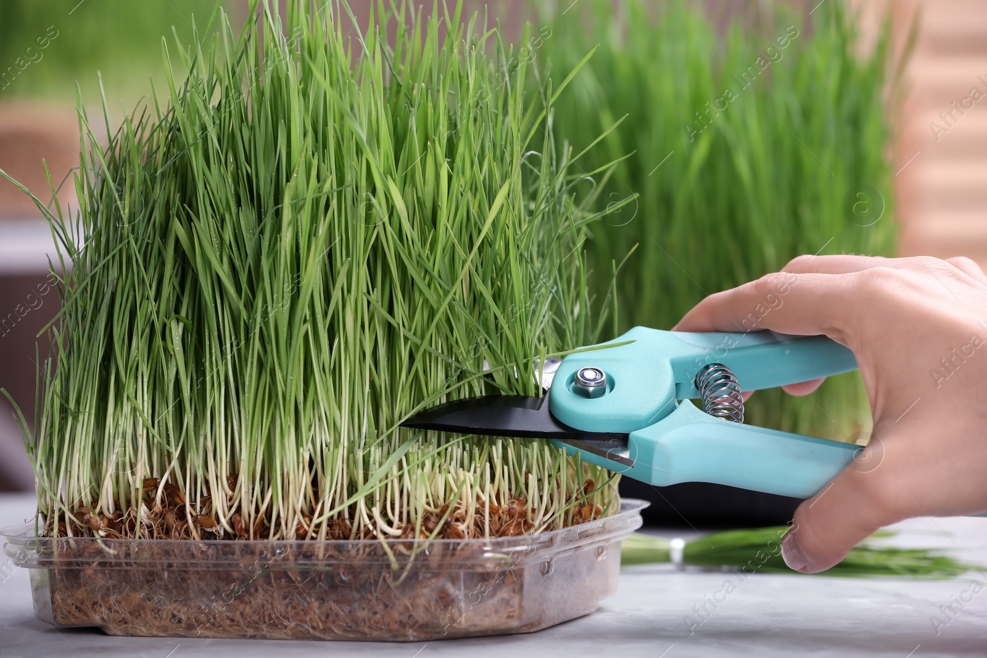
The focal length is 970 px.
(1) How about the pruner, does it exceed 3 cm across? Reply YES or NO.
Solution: YES
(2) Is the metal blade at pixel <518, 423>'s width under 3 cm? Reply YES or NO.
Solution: YES
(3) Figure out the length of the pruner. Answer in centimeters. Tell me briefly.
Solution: Somewhere around 16.9 cm.
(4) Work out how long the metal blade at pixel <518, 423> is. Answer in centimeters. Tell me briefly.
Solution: That's around 8.4 cm.
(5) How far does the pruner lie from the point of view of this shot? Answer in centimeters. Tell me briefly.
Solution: About 37.2 cm from the camera.
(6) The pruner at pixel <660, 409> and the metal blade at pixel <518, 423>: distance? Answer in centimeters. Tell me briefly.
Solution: ~5.7 cm
